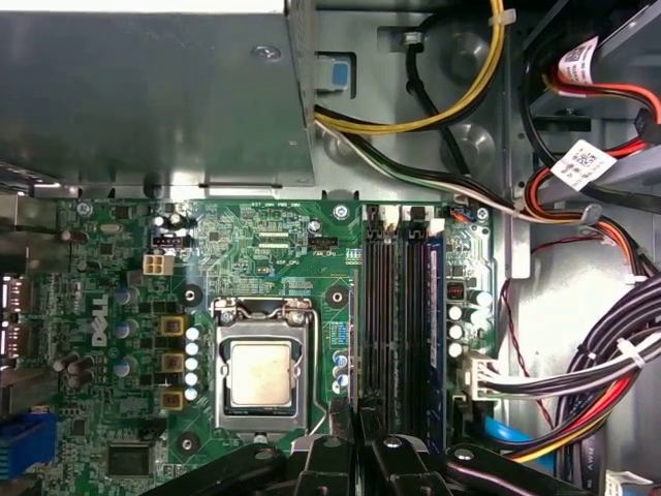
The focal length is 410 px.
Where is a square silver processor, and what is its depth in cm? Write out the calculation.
Pixel: (260, 364)
Endpoints: (260, 341), (260, 406)
Apparent size = 406 - 341 = 65 px
True size: about 3.2 cm
Depth = focal length * true size / apparent size = 410 * 3.2 / 65 = 20.2 cm
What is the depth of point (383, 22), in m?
0.227
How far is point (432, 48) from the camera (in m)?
0.227
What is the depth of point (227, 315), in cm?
20.7
